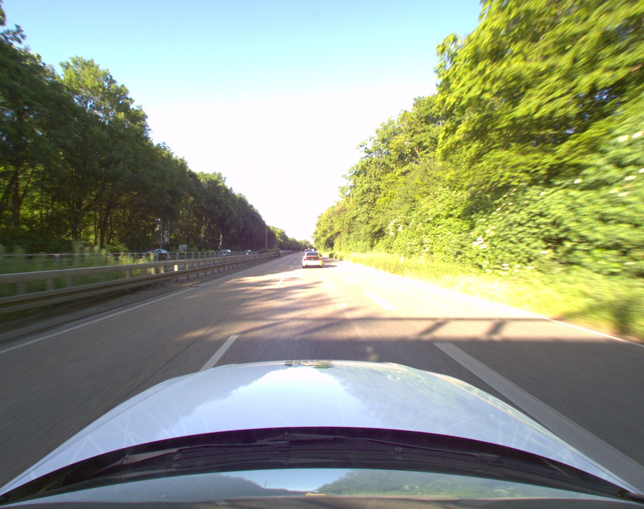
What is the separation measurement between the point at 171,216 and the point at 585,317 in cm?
4172

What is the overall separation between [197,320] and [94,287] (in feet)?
11.3

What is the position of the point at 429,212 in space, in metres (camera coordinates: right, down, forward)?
(6.81, -2.66, 19.26)

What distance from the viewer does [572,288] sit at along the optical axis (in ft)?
23.7

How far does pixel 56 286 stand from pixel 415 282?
1334cm

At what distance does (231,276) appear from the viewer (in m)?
18.3

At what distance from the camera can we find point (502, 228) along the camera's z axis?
11375 millimetres

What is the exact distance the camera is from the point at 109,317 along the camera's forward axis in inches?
267

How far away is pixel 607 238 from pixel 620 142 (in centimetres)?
226

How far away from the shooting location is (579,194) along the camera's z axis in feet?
27.9

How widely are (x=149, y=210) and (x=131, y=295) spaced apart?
3836 centimetres

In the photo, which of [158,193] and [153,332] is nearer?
[153,332]

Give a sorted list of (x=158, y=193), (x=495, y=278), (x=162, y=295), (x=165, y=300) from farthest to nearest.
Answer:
1. (x=158, y=193)
2. (x=495, y=278)
3. (x=162, y=295)
4. (x=165, y=300)

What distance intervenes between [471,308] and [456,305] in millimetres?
452

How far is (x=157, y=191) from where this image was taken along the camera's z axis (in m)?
32.8

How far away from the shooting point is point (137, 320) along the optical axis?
21.1ft

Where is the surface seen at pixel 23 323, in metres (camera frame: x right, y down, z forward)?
(-5.97, 1.36, 5.50)

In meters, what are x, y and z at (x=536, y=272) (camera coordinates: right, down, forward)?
(6.34, 0.51, 9.16)

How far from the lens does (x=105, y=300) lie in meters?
8.27

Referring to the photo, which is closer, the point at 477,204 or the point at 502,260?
the point at 502,260

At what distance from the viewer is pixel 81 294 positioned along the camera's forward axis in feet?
22.8

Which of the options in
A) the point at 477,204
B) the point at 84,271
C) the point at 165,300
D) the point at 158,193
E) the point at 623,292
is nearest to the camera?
the point at 623,292

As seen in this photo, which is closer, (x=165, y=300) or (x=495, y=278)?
(x=165, y=300)
